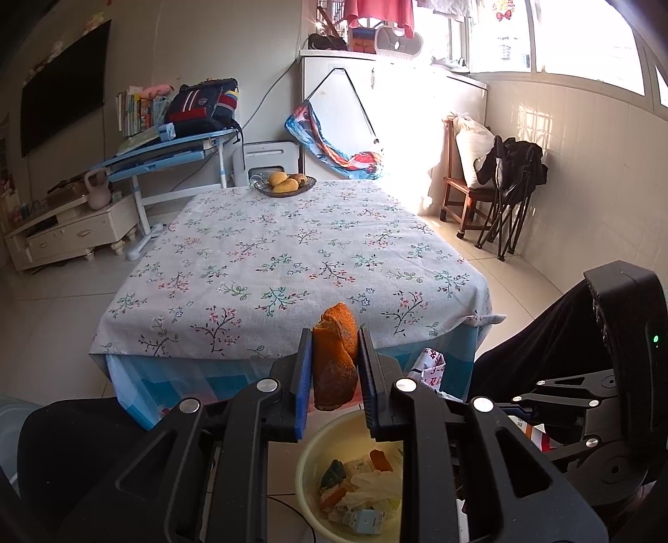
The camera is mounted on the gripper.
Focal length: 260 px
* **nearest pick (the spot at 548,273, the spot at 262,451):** the spot at 262,451
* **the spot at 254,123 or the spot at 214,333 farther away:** the spot at 254,123
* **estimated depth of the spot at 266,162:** 1236 mm
